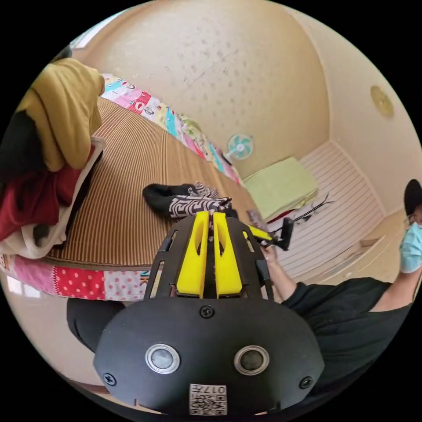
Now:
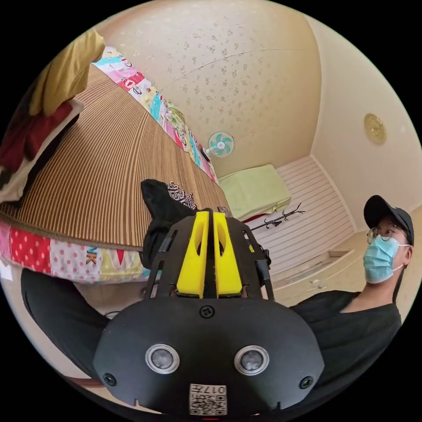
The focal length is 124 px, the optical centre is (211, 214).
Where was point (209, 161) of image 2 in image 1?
[232, 165]
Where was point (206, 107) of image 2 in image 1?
[218, 113]
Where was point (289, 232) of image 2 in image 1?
[320, 225]
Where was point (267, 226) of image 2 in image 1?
[297, 222]
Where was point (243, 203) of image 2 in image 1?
[270, 201]
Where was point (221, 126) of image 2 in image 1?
[237, 128]
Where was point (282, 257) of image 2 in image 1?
[315, 252]
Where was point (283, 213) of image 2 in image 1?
[312, 206]
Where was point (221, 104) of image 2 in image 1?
[232, 106]
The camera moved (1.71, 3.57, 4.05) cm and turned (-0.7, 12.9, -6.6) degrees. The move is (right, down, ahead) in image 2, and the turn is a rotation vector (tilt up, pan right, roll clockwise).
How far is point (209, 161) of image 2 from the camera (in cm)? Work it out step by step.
In image 1: (232, 165)
Lens distortion: small
Corrected for the turn = (232, 165) rotated by (0.7, -12.9, 6.6) degrees = (209, 165)
Parallax in y = 165 − 161 = 4 px, too small to triangulate
Estimated depth ≈ 162.4 cm
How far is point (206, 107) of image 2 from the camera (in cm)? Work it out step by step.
In image 1: (218, 113)
Lens distortion: too large to triangulate
Estimated depth ≈ 118.0 cm
